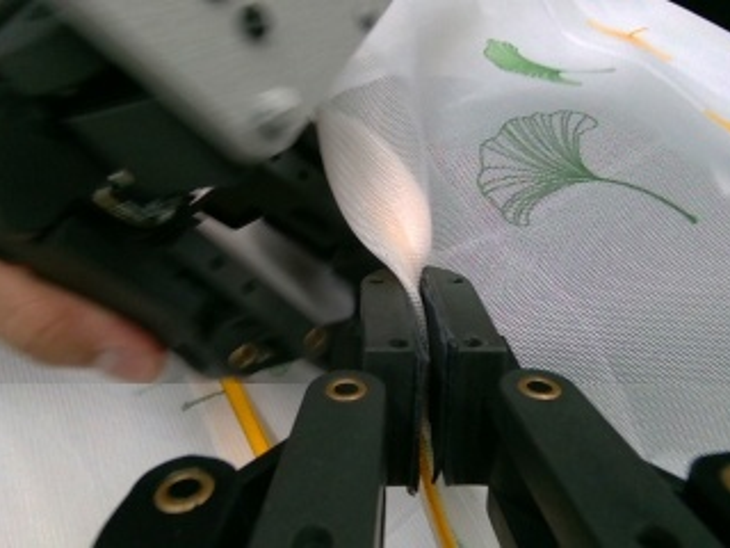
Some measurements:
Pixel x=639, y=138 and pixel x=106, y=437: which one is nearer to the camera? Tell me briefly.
Pixel x=106, y=437, it seems.
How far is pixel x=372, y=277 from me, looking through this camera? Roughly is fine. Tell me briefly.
Estimated at 13cm.
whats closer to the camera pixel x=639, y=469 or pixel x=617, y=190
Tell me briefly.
It's pixel x=639, y=469.
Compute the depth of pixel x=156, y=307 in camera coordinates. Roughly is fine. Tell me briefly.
It's roughly 9cm from the lens.
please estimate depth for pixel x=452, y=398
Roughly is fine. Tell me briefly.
10cm.
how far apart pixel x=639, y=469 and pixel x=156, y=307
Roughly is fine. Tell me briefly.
I get 8cm.
